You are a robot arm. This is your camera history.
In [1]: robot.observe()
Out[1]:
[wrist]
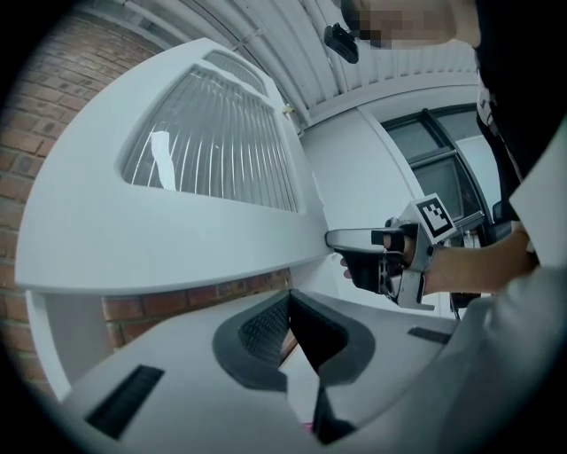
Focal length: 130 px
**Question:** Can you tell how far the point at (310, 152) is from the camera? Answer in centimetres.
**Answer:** The point at (310, 152) sits about 137.0 cm away.

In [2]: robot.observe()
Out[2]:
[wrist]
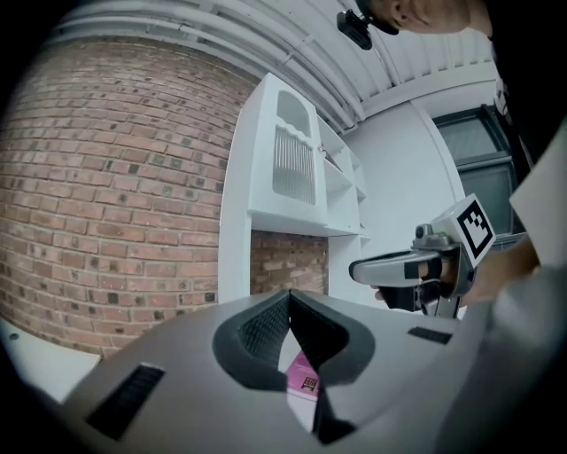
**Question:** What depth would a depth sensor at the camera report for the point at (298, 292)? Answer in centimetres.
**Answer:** 10.0 cm from the camera.

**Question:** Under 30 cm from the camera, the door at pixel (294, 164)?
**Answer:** no

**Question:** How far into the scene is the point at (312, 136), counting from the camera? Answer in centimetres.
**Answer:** Its depth is about 48.9 cm.

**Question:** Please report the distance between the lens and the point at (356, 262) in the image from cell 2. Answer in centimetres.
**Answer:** Roughly 15.4 cm from the viewpoint.

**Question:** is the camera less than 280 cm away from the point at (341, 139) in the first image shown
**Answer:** yes

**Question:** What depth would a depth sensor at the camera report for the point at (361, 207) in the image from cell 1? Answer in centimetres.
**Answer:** Somewhere near 106.4 cm.

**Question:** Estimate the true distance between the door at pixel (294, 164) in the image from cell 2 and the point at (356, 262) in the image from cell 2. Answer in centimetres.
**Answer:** They're about 36.0 cm apart.

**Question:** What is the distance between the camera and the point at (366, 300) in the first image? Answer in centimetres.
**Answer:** About 81.5 cm from the camera.

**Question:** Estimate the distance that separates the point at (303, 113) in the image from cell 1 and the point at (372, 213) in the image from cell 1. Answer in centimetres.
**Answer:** Close to 110.7 cm.

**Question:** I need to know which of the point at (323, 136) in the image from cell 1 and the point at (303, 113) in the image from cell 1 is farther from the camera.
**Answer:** The point at (323, 136) in the image from cell 1 is further.

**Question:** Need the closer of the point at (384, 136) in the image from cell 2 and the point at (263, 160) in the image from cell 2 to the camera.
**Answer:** I'd say the point at (263, 160) in the image from cell 2.

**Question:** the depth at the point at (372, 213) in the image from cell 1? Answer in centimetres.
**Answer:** The camera is 101.3 cm from the point at (372, 213) in the image from cell 1.

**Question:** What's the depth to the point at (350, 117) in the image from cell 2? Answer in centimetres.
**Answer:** Around 115.5 cm.

